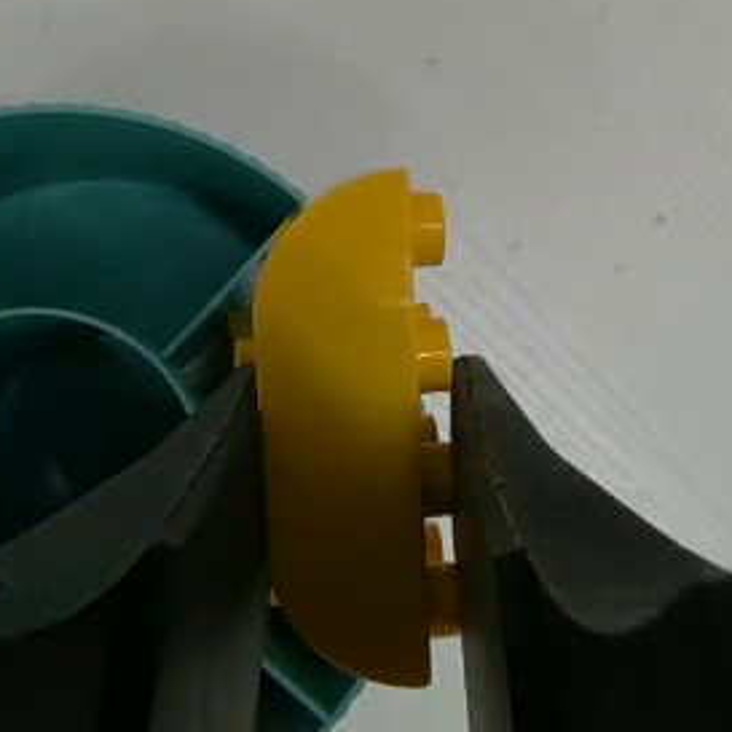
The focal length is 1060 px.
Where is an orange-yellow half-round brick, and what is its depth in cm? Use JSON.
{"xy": [352, 483], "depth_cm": 13.2}
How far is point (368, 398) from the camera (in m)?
0.132
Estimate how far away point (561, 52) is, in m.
0.335
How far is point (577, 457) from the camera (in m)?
0.319
